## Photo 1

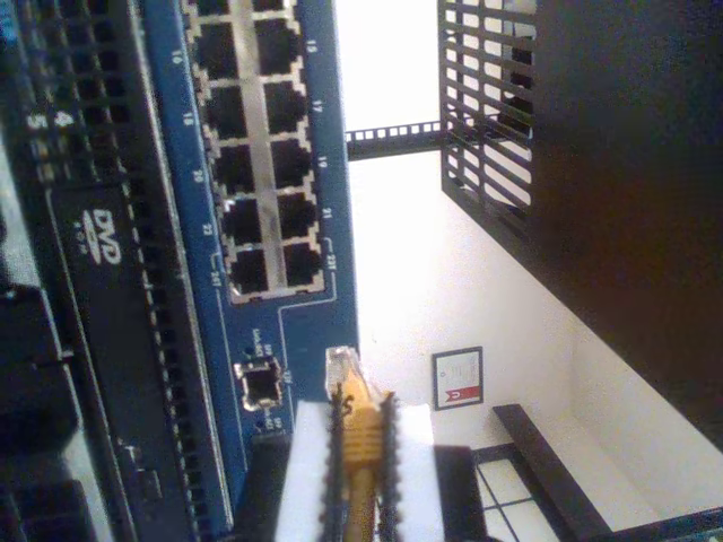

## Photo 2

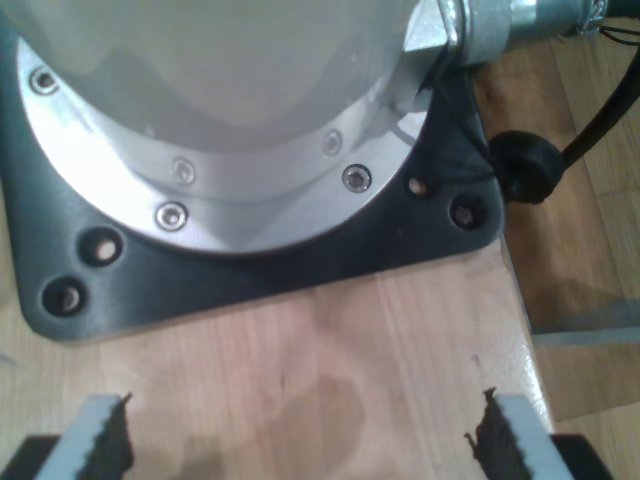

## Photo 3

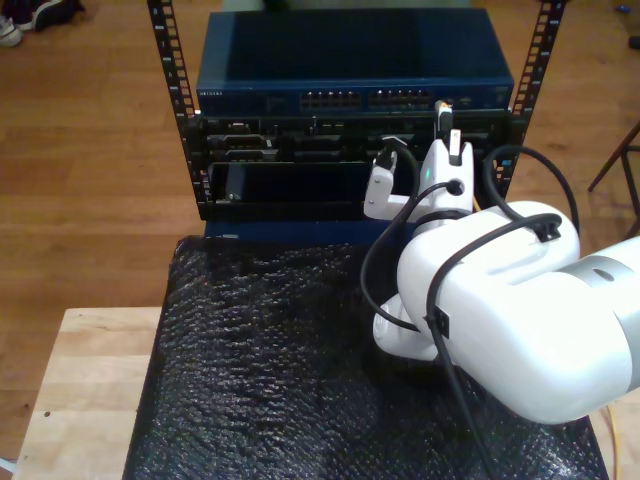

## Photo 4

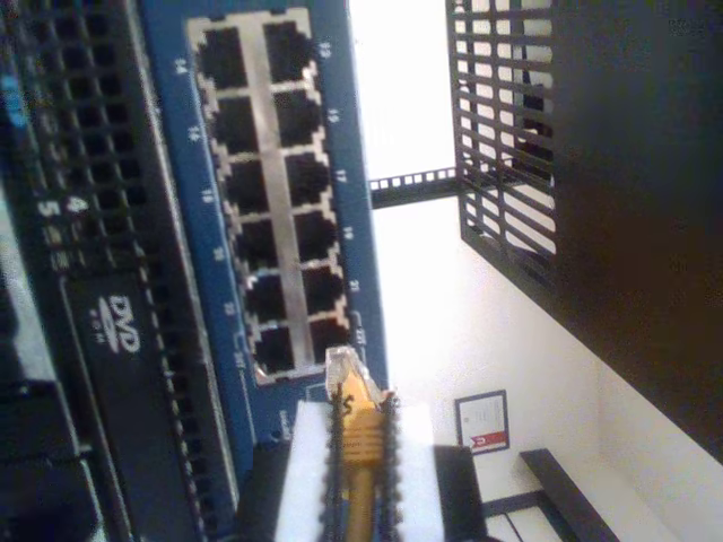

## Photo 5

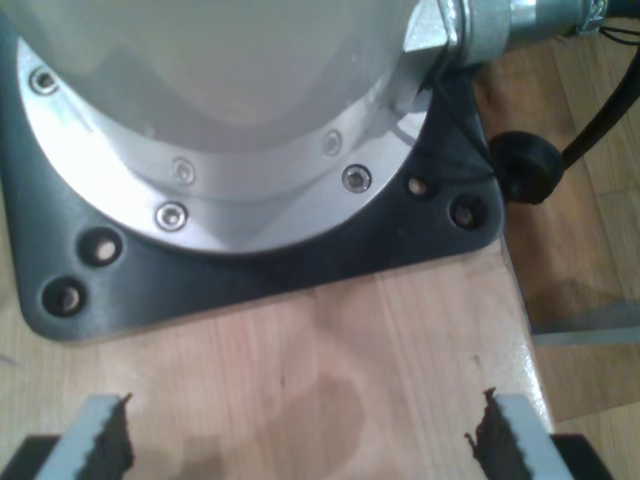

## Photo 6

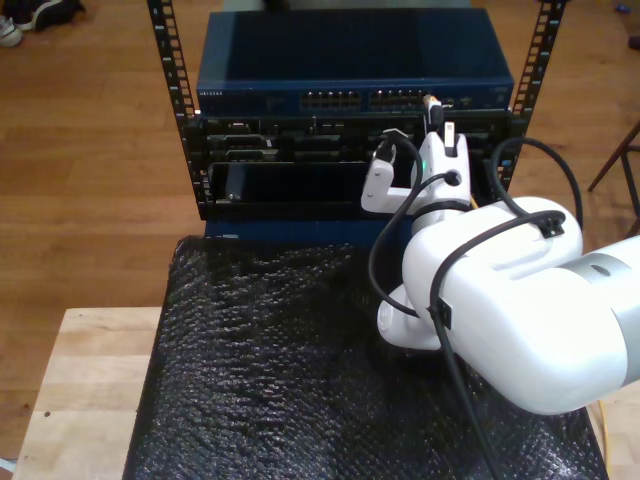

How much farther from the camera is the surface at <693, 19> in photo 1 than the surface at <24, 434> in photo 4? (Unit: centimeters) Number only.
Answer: 11.3
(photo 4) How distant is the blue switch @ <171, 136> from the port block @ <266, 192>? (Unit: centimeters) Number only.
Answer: 2.4
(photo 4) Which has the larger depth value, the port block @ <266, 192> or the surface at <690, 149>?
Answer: surface at <690, 149>
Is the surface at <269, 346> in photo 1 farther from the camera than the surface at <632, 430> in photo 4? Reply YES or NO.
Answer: NO
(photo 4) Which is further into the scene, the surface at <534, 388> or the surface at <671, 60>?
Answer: surface at <534, 388>
